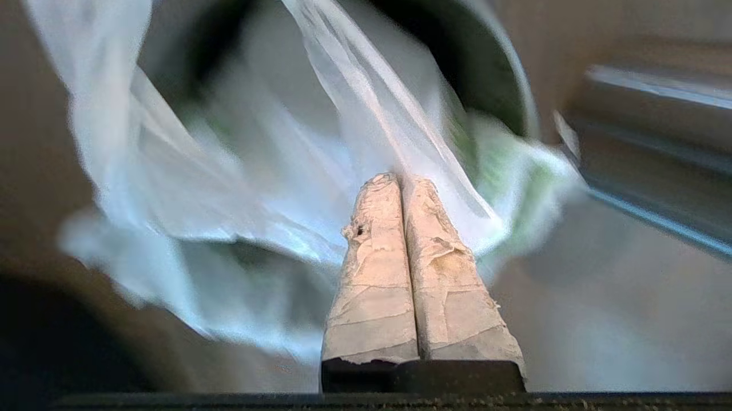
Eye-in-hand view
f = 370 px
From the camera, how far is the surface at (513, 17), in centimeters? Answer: The surface at (513, 17) sits about 47.2 centimeters away.
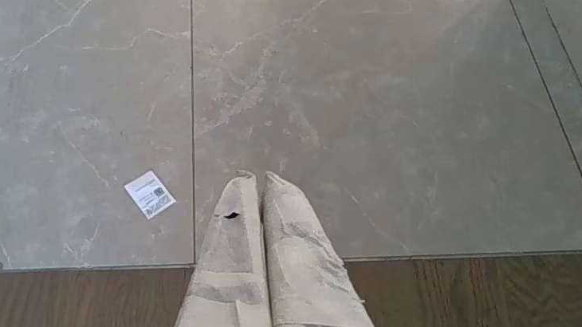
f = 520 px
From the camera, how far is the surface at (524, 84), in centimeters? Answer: The surface at (524, 84) sits about 99.0 centimeters away.
